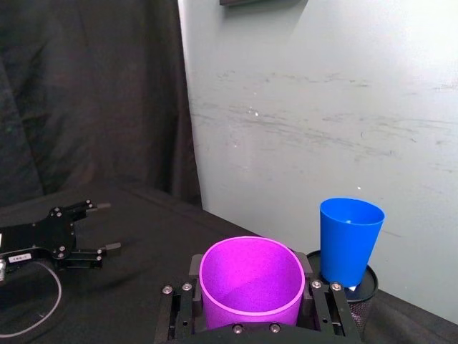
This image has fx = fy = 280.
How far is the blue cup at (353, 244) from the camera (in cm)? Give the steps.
True size ≈ 5.4 cm
Endpoints: (320, 232), (372, 252)
Apparent size = √((372 − 320)² + (252 − 232)²) = 56 px
Distance from the camera = focal length × true size ÷ apparent size = 280 × 5.4 ÷ 56 = 27.0 cm
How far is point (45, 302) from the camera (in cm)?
40.1
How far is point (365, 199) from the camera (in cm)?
67.7
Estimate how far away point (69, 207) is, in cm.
40.2
